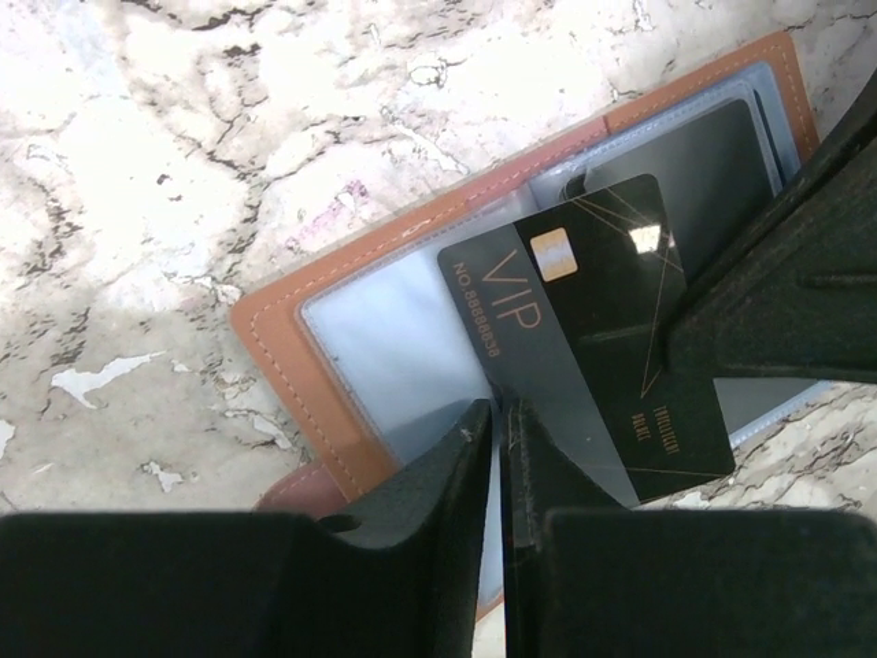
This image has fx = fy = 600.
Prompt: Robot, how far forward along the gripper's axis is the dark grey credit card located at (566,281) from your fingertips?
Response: 2.1 cm

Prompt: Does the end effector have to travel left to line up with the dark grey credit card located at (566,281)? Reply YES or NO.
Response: NO

